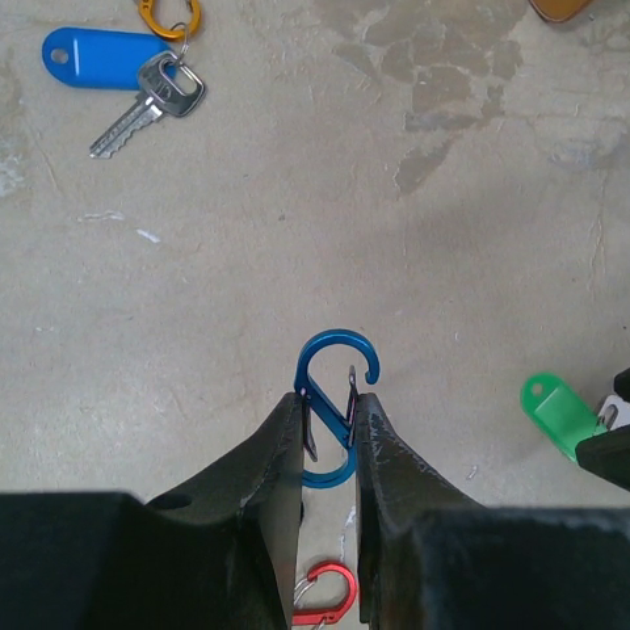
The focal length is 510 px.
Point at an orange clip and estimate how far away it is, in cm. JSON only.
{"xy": [175, 38], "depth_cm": 20.5}
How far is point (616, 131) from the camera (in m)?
0.24
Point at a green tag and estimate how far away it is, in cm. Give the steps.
Location: (551, 403)
Opposite edges: (542, 430), (576, 395)
Size in the image = √((576 − 542)² + (430 − 395)²) = 49 px
Real size ≈ 2.2 cm
Distance = focal length × real size / size in the image = 510 × 2.2 / 49 = 22.9 cm
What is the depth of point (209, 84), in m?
0.21
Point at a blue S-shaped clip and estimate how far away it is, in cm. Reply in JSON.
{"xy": [306, 386], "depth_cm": 13.8}
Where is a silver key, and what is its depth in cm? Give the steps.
Location: (160, 97)
Opposite edges: (94, 157), (188, 68)
Size in the image = √((188 − 94)² + (157 − 68)²) = 129 px
Real size ≈ 5.2 cm
Distance = focal length × real size / size in the image = 510 × 5.2 / 129 = 20.6 cm
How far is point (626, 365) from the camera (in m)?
0.24
